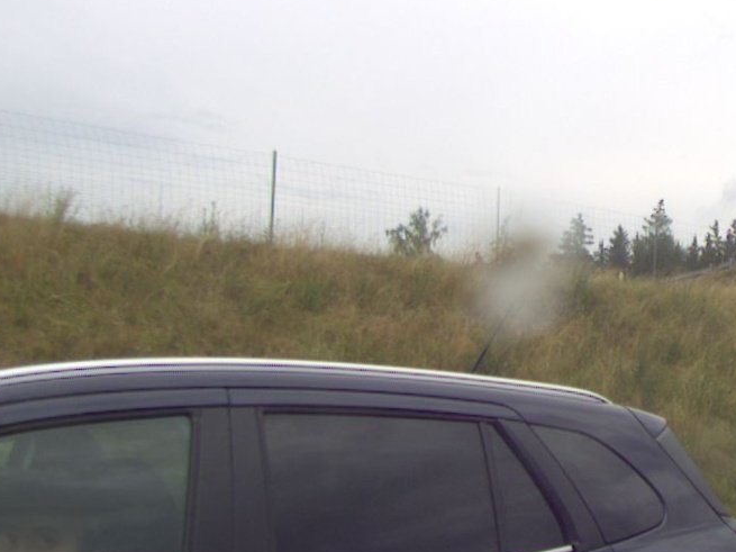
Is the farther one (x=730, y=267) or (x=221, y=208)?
(x=730, y=267)

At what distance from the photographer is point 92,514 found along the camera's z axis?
265 cm

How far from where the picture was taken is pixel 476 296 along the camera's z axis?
19.5 metres

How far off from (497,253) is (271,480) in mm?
18048

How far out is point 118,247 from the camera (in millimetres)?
16620

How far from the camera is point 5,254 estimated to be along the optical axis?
1561cm

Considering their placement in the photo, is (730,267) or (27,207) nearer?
(27,207)

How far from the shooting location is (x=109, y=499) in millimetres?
2673

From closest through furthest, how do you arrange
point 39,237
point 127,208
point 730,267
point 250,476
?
1. point 250,476
2. point 39,237
3. point 127,208
4. point 730,267

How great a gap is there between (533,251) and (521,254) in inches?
19.2

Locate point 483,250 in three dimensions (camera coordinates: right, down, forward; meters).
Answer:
(2.21, -0.48, 21.24)

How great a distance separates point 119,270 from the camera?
53.3 ft

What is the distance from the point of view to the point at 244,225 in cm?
1893

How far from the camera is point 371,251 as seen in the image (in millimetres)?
19709

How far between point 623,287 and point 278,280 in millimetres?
7887

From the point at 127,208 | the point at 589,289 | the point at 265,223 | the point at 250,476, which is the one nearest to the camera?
the point at 250,476

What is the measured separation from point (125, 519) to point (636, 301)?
20170 millimetres

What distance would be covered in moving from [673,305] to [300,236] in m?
8.16

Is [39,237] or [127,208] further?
[127,208]

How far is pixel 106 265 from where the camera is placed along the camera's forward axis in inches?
639

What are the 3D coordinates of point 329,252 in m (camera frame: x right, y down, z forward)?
(-0.57, -0.35, 18.72)

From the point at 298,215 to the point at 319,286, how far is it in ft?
7.43

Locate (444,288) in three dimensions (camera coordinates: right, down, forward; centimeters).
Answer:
(134, 22, 1950)
